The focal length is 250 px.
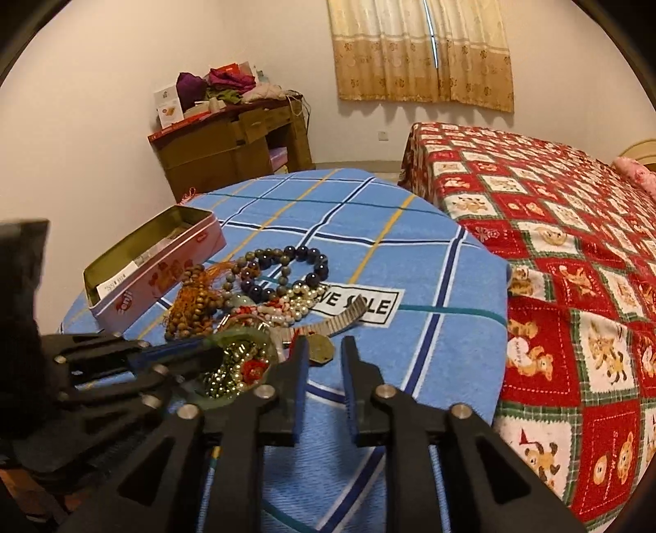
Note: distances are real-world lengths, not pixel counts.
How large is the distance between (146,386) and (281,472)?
81mm

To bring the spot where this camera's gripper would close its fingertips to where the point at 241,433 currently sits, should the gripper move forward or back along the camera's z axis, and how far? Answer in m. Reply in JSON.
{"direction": "back", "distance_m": 0.071}

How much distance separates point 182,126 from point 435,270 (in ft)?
4.69

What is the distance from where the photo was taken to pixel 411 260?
0.21 meters

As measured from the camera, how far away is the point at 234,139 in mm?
1056

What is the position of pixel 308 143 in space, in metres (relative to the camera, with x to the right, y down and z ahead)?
(-0.107, -1.232, 2.043)

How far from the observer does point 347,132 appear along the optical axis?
1.94 metres

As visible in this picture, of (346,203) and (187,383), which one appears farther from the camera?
(346,203)

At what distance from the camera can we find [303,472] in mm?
101

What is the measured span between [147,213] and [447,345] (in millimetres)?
1571

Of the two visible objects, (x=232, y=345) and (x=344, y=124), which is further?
(x=344, y=124)

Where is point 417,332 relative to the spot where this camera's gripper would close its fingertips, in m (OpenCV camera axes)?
(0.063, -0.002, 0.025)

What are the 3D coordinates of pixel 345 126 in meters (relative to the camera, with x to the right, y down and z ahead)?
(0.220, -1.346, 1.903)

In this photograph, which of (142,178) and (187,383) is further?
(142,178)

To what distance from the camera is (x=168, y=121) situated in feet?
3.36

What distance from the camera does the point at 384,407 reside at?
72 millimetres

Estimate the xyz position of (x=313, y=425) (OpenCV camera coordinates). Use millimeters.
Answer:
(-4, 82, 124)

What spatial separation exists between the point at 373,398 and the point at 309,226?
0.815 ft

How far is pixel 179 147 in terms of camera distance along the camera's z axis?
1118mm

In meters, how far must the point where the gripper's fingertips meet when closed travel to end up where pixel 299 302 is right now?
0.08

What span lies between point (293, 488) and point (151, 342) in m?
0.19

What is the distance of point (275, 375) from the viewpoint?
91 millimetres

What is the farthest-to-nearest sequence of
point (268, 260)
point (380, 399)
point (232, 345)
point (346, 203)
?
point (346, 203), point (268, 260), point (232, 345), point (380, 399)

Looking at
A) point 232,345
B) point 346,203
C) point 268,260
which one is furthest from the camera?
point 346,203

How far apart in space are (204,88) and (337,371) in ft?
5.51

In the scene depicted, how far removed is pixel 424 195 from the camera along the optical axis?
707mm

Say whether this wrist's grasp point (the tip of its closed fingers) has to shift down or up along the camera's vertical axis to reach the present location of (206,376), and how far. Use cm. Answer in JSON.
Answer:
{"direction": "down", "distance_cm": 2.5}
